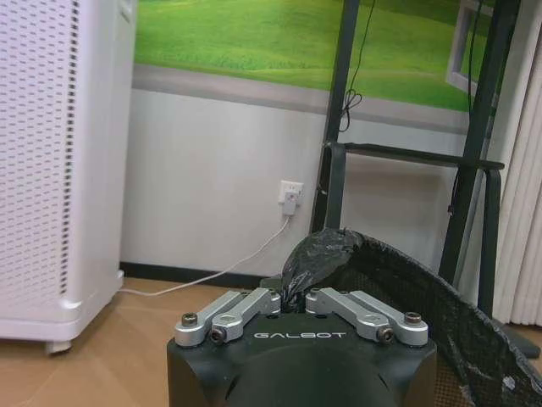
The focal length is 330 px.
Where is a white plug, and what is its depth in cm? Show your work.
Pixel: (290, 197)
Endpoints: (288, 215), (292, 192)
Size in pixels = √((292 − 288)² + (215 − 192)²) = 23 px
Real size ≈ 8.8 cm
Depth = focal length × real size / size in pixels = 330 × 8.8 / 23 = 126.3 cm
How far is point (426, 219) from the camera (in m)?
1.314
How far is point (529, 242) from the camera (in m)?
1.200
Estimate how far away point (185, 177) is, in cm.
122.6
